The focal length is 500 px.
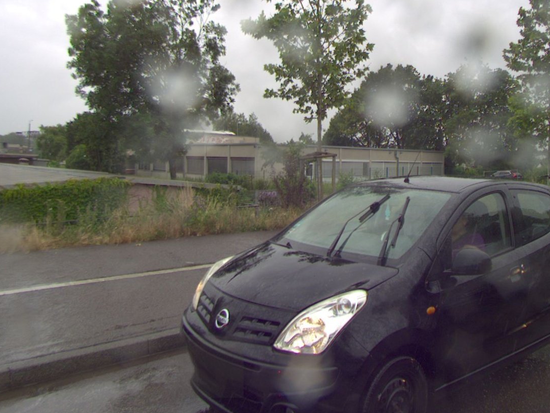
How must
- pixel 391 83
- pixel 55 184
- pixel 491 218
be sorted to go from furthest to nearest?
pixel 391 83
pixel 55 184
pixel 491 218

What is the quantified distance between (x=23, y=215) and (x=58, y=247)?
11.8 meters

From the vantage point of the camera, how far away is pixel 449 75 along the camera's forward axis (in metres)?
64.1

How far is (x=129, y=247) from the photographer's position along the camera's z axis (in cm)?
782

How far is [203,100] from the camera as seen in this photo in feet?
123

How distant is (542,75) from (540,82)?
3.78 ft

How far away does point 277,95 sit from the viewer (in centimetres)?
1187

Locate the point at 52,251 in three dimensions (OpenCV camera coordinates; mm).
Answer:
(-3151, 598, 7441)

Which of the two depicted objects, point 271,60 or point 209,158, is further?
point 209,158

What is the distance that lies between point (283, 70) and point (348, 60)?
1730mm

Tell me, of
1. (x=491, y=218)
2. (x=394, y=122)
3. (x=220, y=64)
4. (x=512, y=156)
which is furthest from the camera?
(x=394, y=122)

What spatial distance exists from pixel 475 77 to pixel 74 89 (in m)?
52.8

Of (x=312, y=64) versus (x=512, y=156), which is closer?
(x=312, y=64)

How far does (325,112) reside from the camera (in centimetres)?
1309

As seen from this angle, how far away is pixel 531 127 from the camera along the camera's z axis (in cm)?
1881

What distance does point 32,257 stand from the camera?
700cm

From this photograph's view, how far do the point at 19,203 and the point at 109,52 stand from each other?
46.8 ft

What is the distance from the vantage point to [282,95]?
12.0 meters

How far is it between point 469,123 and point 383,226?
60.4 meters

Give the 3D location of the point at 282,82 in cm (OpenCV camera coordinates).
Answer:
(19, -291, 1206)

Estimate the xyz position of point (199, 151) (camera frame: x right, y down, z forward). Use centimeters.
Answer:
(-822, -582, 5556)

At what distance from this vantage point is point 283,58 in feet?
38.8

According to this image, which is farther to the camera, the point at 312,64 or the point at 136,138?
the point at 136,138
